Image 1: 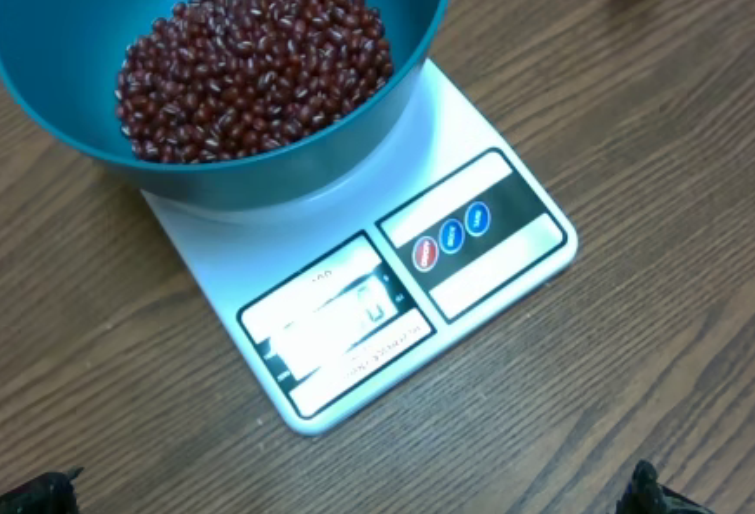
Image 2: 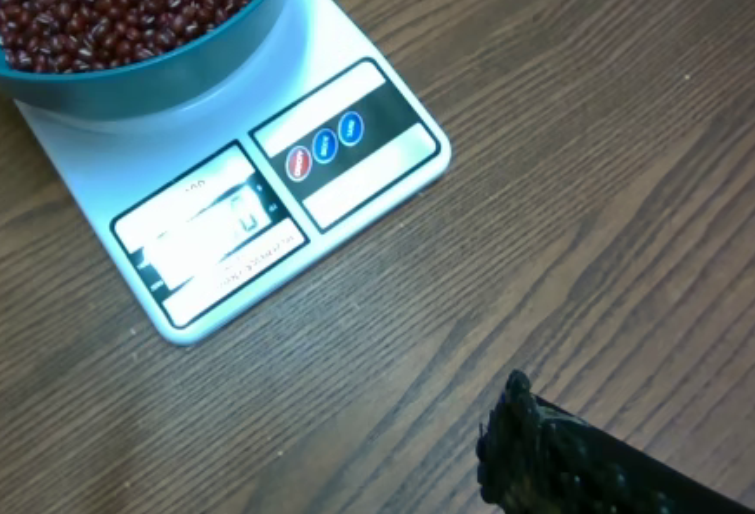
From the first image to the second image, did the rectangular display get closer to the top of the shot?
yes
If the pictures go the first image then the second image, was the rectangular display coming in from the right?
yes
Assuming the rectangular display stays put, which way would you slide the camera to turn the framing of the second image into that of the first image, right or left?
left
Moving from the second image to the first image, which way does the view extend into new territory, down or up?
up
